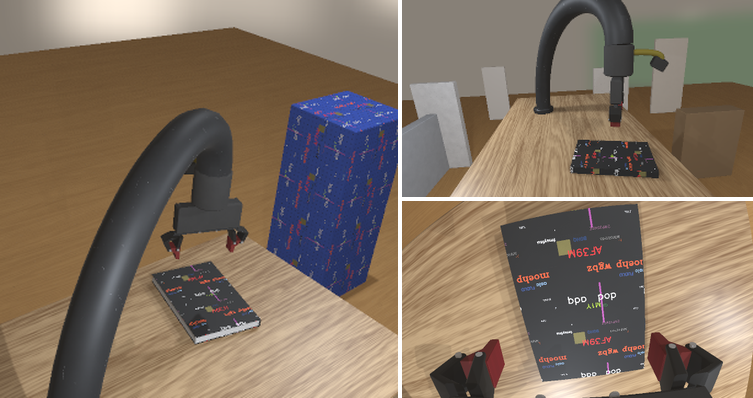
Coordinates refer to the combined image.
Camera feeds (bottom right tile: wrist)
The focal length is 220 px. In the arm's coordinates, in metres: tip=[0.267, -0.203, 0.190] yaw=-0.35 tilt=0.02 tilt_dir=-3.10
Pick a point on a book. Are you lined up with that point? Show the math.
Book: pixel (581, 289)
Spot straight below the gripper: (574, 298)
Offset right in the picture: about 0.007 m
Offset up in the picture: about 0.010 m
Picture right, in the arm's axes = (cos(yaw), sin(yaw)) = (cos(-0.35), sin(-0.35)) = (0.939, -0.343)
Picture up, in the arm's axes = (-sin(yaw), cos(yaw)) = (0.343, 0.939)
Move = offset right * picture right + offset up * picture up = 0.007 * (0.939, -0.343) + 0.010 * (0.343, 0.939) = (0.010, 0.007) m
New position = tip + move = (0.267, -0.203) + (0.010, 0.007) = (0.277, -0.196) m
Distance to move = sqrt(0.010^2 + 0.007^2) = 0.012 m
Lined up (within 0.02 m)? 0.012 < 0.02, so yes
